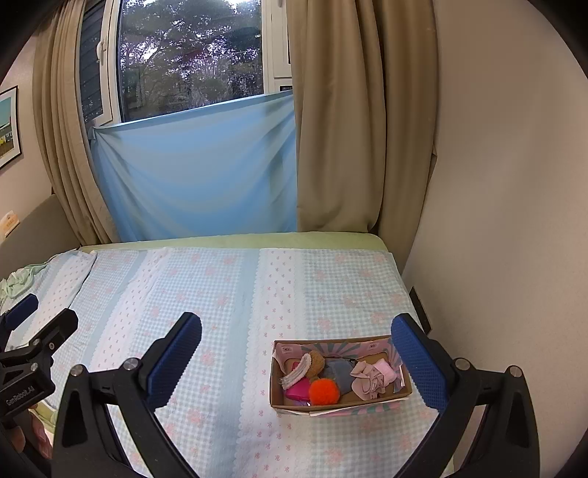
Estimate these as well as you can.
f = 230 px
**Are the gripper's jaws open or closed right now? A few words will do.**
Open, jaws wide apart

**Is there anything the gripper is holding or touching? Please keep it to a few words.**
Nothing that I can see

**Estimate the distance from the camera to point column 317, row 315.**
0.650 meters

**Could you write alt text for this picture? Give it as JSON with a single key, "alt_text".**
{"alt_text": "Black gripper jaws with blue pads in front of a bed with a patterned cover, where an open box holds colourful soft items, with a curtained window behind."}

**What's the camera depth reading for the spot at column 300, row 372?**
0.454 meters

